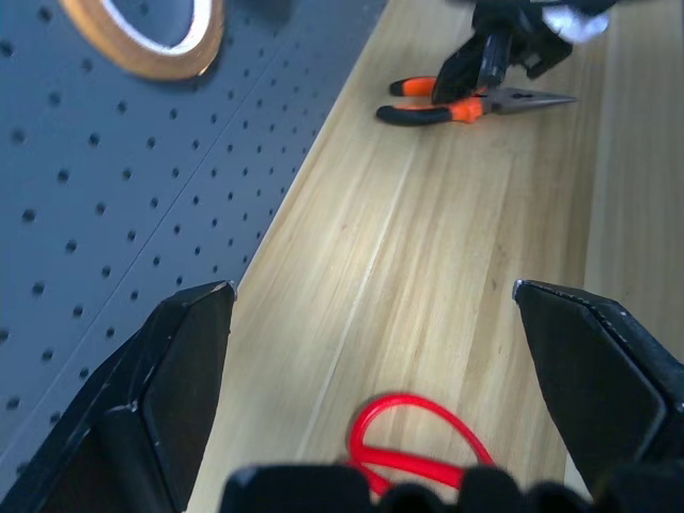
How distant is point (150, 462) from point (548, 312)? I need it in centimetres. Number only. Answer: 8.2
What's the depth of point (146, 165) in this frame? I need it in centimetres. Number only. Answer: 22.6
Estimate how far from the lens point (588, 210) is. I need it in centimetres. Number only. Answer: 28.8
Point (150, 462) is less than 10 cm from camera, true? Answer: yes
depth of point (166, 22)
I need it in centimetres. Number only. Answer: 22.1
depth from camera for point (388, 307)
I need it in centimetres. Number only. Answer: 28.5
